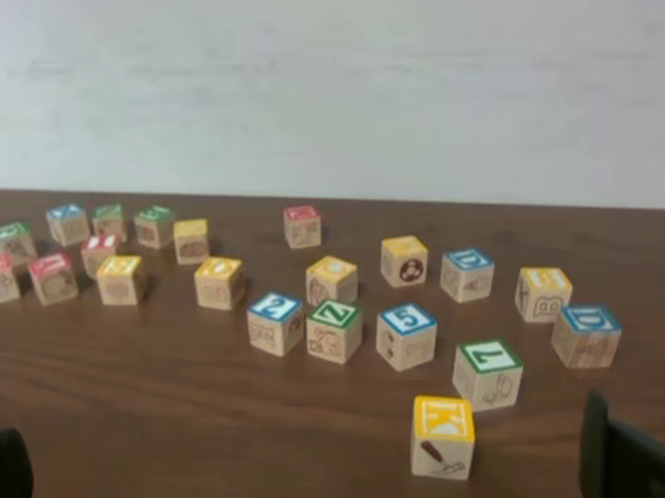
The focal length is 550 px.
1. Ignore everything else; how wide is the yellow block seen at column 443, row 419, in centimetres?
3.0 cm
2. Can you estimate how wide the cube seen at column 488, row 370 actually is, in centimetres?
I'd say 4.2 cm.
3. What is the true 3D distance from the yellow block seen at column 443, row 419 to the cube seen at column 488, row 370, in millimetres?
Straight line: 52 mm.
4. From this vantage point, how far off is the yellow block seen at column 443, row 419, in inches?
About 11.5 in from the camera.
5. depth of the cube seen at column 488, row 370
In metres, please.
Approximately 0.324 m.
